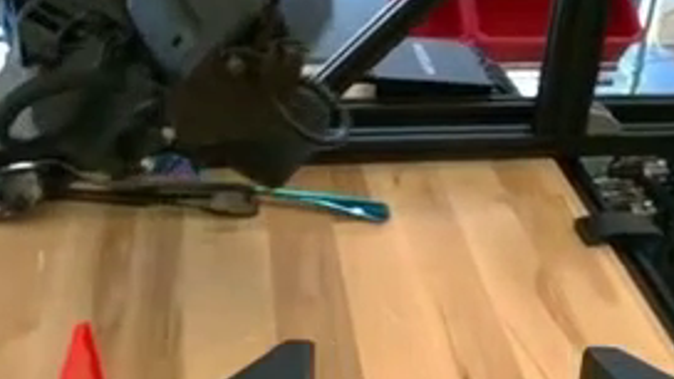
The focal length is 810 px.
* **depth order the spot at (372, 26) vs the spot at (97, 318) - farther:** the spot at (372, 26)
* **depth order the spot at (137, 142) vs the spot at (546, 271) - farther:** the spot at (546, 271)
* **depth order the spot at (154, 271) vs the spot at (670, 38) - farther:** the spot at (670, 38)
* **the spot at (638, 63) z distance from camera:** 262 cm
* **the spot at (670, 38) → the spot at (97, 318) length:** 279 cm
